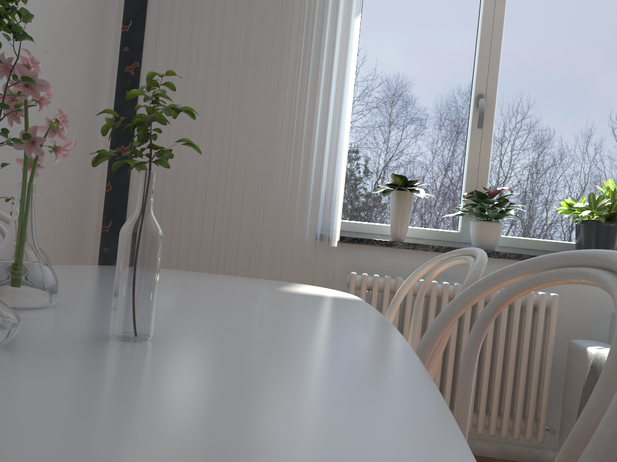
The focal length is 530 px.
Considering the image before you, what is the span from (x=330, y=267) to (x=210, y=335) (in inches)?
71.1

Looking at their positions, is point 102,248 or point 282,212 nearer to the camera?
point 282,212

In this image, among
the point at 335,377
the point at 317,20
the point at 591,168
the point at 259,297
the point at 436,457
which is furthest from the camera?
the point at 591,168

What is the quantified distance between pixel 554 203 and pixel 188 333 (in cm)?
246

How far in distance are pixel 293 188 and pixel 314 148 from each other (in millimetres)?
210

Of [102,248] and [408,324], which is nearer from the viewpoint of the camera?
[408,324]

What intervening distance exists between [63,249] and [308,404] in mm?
2250

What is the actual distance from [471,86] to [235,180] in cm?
129

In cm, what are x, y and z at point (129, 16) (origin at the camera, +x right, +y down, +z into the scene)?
(-88, -111, 265)

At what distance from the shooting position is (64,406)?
1.17ft

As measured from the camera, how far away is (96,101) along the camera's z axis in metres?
2.53

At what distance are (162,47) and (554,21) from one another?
6.36 feet

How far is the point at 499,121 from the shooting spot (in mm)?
2699

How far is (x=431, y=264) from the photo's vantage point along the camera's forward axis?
1.28 m

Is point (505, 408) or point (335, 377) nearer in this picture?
point (335, 377)

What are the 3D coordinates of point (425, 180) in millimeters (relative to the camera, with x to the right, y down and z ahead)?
(597, -305, 2735)

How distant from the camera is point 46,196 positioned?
222cm

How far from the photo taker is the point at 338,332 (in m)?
0.76

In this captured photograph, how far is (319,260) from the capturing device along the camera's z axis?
2449 mm

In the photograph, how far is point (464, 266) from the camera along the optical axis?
8.07 ft

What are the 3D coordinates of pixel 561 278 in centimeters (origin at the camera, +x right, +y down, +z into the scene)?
(27, 4, 56)

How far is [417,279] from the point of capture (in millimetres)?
1318

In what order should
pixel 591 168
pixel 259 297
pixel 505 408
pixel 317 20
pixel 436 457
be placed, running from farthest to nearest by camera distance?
pixel 591 168
pixel 317 20
pixel 505 408
pixel 259 297
pixel 436 457
